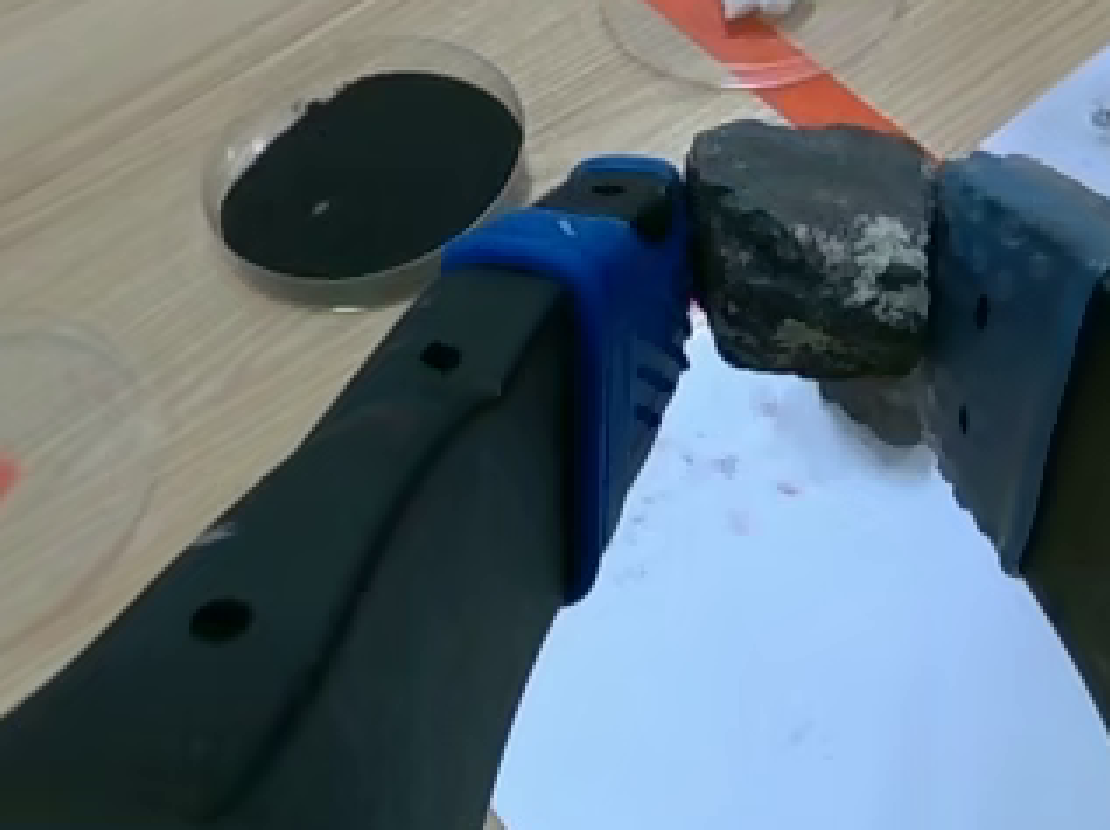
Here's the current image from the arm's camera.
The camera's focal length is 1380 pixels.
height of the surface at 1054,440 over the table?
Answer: 16.2 centimeters
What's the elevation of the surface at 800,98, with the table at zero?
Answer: 0.0 centimeters
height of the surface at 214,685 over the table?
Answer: 20.0 centimeters
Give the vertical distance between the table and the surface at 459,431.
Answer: 18.9 centimeters
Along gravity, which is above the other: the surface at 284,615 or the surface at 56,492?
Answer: the surface at 284,615
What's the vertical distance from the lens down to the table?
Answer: 26.8 centimeters
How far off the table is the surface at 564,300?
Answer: 17.9 centimeters
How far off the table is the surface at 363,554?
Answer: 19.5 centimeters
